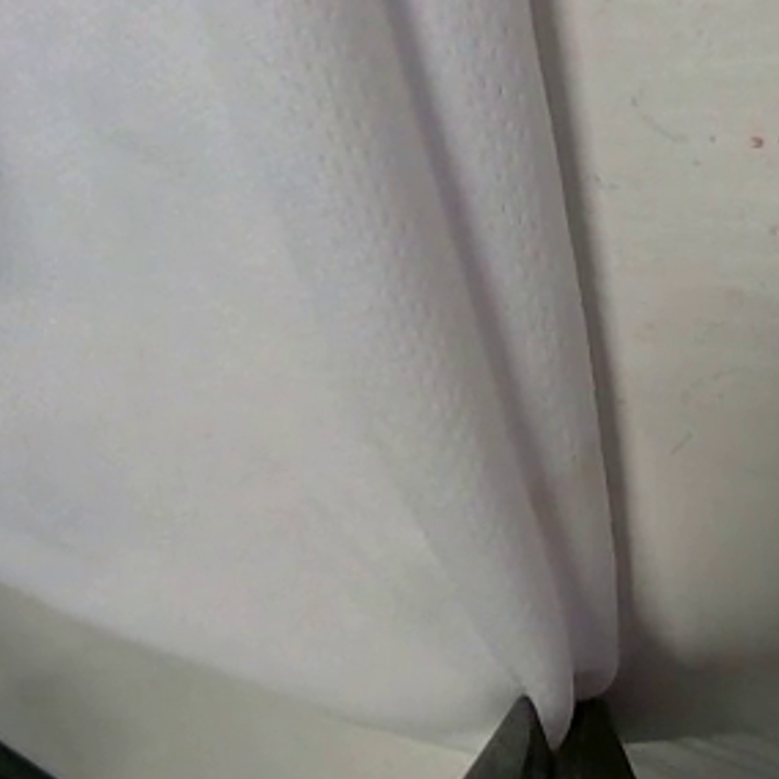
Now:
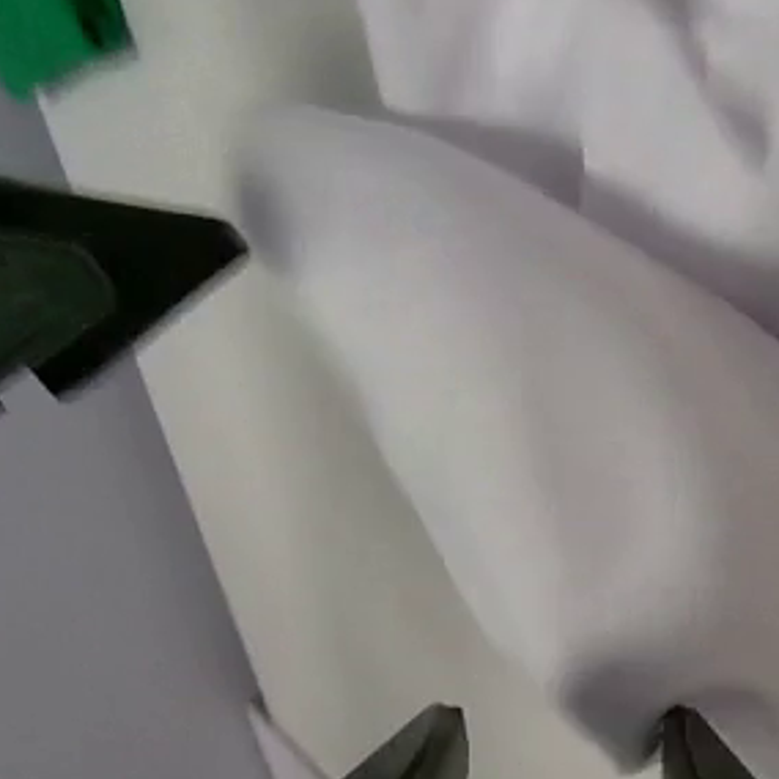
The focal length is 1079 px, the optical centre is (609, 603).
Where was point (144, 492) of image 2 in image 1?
out of view
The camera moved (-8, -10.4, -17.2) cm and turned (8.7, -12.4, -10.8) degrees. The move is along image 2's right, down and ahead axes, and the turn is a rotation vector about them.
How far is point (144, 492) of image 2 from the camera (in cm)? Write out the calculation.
Match in image 1: out of view, so can't triangulate
Depth by eye: about 82.1 cm
